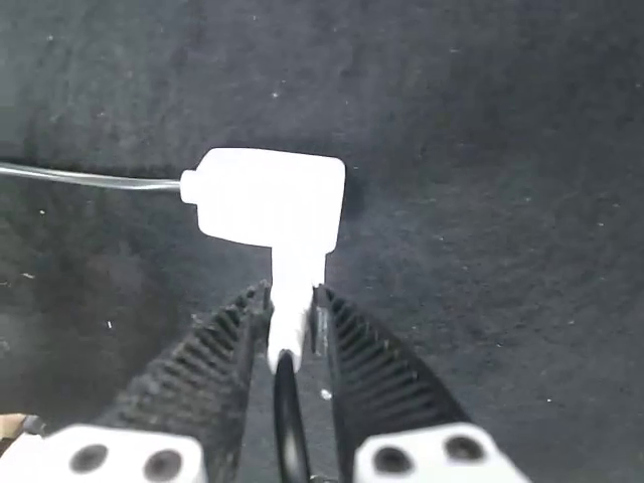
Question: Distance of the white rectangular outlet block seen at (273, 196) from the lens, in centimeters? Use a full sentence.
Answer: From the viewpoint of this photo, the white rectangular outlet block seen at (273, 196) is 13.7 centimeters away.

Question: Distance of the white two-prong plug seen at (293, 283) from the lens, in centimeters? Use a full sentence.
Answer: From the viewpoint of this photo, the white two-prong plug seen at (293, 283) is 12.7 centimeters away.

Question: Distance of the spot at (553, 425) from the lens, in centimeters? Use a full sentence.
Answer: From the viewpoint of this photo, the spot at (553, 425) is 22.6 centimeters away.

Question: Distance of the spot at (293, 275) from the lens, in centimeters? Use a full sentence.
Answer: From the viewpoint of this photo, the spot at (293, 275) is 12.9 centimeters away.

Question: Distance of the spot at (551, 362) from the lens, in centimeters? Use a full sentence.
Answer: From the viewpoint of this photo, the spot at (551, 362) is 20.5 centimeters away.

